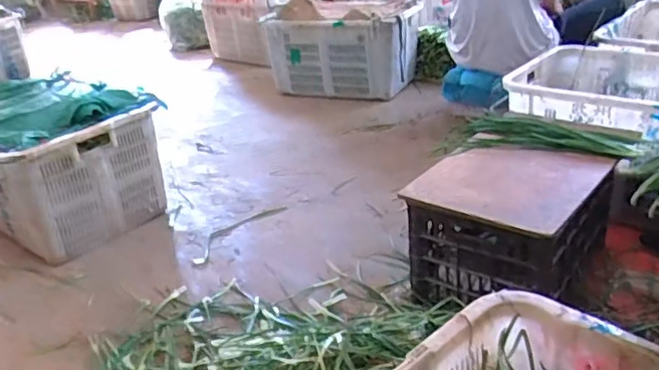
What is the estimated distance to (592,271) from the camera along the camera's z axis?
1391mm

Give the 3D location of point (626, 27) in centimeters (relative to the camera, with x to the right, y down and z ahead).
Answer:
(104.2, -55.2, 209.0)

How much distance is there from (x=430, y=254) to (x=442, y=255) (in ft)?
0.10

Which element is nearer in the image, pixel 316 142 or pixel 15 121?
pixel 15 121

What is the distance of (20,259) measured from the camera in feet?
5.93

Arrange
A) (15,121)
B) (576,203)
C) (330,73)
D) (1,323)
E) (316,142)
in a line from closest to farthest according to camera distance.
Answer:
(576,203), (1,323), (15,121), (316,142), (330,73)

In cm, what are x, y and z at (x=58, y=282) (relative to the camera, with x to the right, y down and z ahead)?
(-74.8, 26.8, 164.4)

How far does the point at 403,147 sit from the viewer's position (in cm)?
214.6

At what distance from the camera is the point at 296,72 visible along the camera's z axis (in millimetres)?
2780

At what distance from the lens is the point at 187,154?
2.33 m

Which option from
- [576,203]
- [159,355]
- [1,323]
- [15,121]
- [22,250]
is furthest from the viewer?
[22,250]

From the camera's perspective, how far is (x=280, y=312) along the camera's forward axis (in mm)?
1384

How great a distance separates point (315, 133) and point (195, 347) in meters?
1.25

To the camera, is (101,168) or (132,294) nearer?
(132,294)

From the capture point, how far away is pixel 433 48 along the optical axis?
9.085 ft

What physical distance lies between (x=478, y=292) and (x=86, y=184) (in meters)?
1.09

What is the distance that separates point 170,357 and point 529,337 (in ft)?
2.62

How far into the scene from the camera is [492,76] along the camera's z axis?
1.95 m

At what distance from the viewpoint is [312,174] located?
6.742 feet

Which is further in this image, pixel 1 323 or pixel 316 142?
pixel 316 142

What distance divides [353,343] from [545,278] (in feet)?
1.30

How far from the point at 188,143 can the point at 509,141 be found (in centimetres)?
148.7

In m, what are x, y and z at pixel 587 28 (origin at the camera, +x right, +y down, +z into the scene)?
(0.813, -0.493, 1.879)
